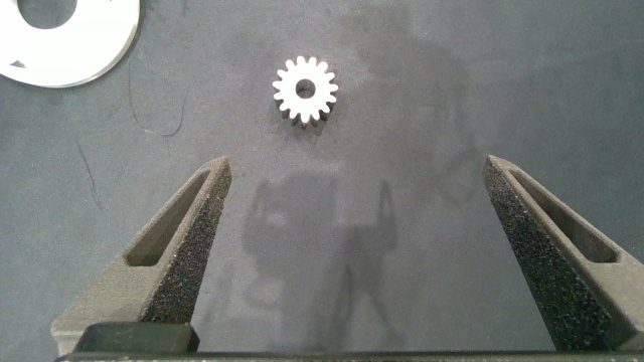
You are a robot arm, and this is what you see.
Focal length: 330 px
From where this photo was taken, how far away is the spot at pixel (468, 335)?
Its depth is about 29.3 centimetres.
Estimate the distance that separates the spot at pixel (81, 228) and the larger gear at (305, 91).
Roughly 22.0 centimetres.
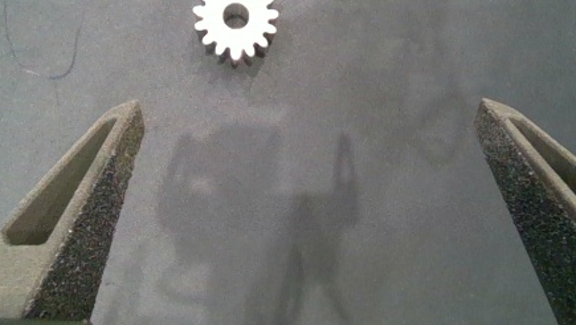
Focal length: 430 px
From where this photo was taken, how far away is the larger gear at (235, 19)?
Its depth is about 26.8 centimetres.
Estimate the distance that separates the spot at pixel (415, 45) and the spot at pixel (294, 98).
Roughly 9.1 centimetres.
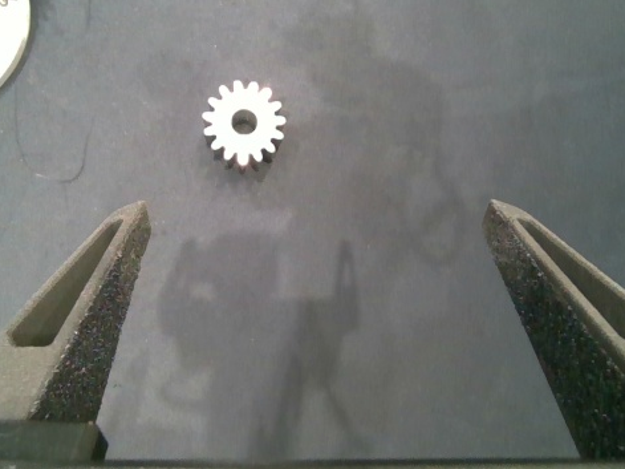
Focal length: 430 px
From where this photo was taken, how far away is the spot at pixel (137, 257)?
Its depth is about 11.5 centimetres.
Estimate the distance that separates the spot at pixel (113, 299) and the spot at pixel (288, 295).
Roughly 20.0 centimetres.
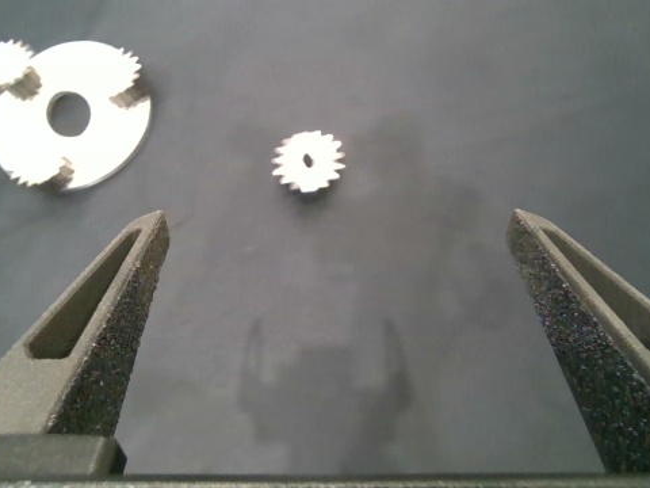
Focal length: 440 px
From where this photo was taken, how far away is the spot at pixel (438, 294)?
Its depth is about 35.9 centimetres.
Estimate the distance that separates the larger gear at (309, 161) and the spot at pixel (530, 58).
Roughly 22.6 centimetres.
